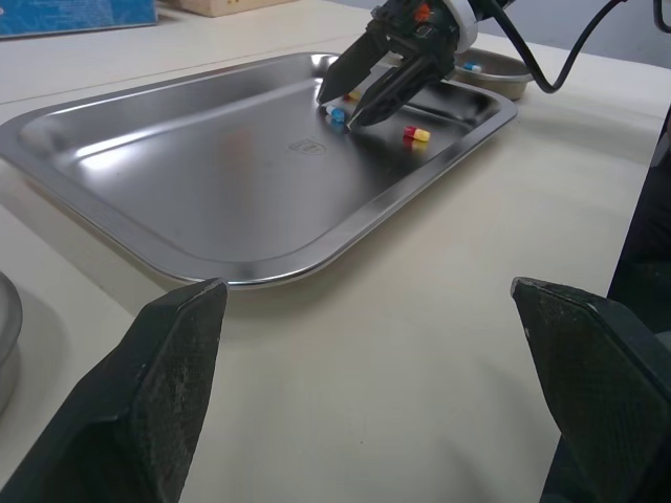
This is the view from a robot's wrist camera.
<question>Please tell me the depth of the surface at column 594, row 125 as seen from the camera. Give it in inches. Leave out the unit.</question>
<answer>14.1</answer>
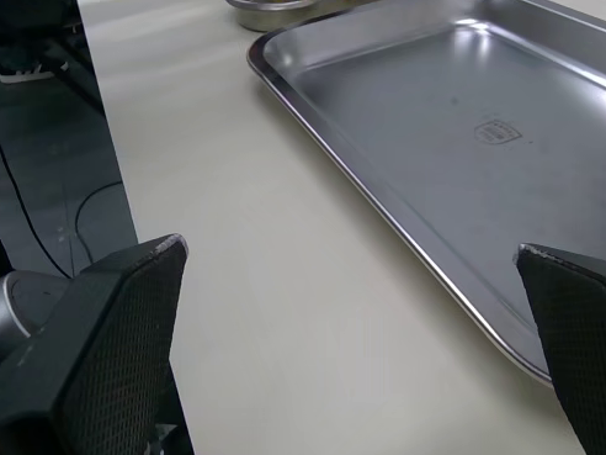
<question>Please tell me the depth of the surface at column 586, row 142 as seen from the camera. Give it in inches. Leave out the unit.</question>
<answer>9.6</answer>
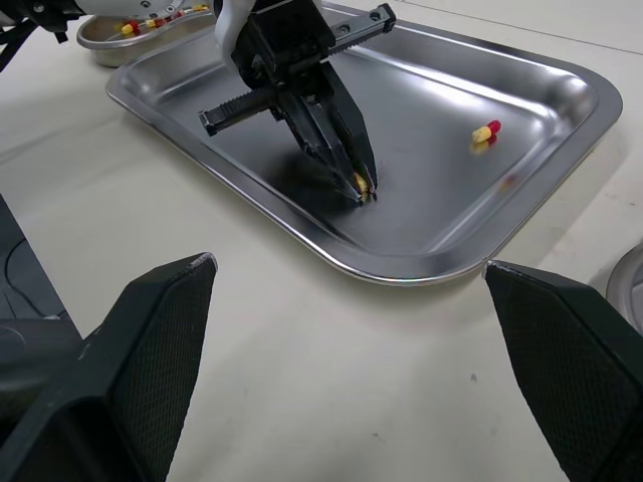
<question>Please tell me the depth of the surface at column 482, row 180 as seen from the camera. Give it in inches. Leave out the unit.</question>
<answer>8.4</answer>
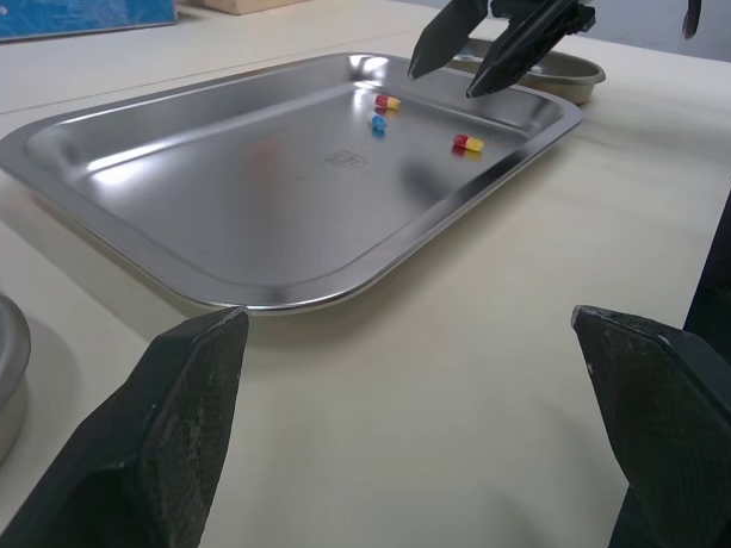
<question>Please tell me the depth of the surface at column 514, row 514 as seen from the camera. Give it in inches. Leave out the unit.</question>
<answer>4.5</answer>
